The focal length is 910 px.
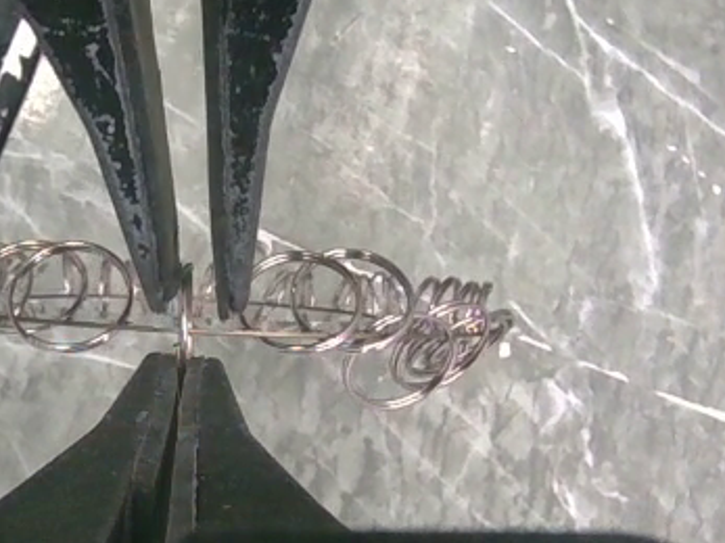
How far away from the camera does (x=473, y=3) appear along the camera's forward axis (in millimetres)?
443

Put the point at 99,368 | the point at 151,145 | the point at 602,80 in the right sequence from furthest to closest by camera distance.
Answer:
the point at 602,80
the point at 99,368
the point at 151,145

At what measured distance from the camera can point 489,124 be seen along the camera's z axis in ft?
1.461

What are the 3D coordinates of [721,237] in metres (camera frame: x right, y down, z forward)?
(0.169, -0.017, 0.467)

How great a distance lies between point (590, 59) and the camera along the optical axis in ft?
1.489

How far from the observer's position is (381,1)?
435mm

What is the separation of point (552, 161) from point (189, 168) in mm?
173

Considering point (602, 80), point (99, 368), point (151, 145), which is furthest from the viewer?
point (602, 80)

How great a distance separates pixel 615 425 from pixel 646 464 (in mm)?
25

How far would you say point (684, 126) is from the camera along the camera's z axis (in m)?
0.462

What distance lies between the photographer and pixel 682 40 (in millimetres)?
462

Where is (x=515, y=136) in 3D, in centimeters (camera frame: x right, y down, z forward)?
(7.0, -6.4, 44.8)

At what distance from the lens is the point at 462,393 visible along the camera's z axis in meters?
0.445

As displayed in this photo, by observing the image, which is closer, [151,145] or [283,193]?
[151,145]

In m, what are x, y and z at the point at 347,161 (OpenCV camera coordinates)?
(-0.008, -0.052, 0.433)

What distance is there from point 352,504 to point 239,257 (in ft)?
1.031

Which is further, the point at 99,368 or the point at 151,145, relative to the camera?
the point at 99,368

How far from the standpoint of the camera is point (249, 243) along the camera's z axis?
14.2 cm

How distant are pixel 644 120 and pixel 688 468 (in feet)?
0.554

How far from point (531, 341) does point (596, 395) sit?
1.61 inches

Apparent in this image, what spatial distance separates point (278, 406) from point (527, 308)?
0.418 feet

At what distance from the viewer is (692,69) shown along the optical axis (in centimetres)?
46.3
